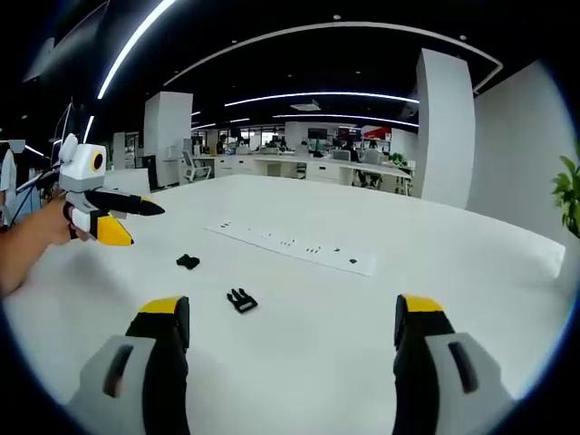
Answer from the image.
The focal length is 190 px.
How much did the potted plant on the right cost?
The photo can't tell us what the plant cost.
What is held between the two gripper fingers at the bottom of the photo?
Nothing
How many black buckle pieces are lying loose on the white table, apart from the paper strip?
Two
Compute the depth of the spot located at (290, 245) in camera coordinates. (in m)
Seen from the camera, the spot located at (290, 245) lies at a depth of 0.28 m.
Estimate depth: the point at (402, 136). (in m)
The estimated depth of the point at (402, 136) from the camera is 4.00 m.
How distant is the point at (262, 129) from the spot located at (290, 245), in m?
Between the spot located at (290, 245) and the point at (262, 129), the distance is 4.97 m.
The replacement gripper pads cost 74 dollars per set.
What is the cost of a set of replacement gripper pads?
A set of replacement gripper pads costs 74 dollars.
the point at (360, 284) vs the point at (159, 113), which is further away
Seen from the camera, of the point at (360, 284) and the point at (159, 113) the further one is the point at (159, 113).
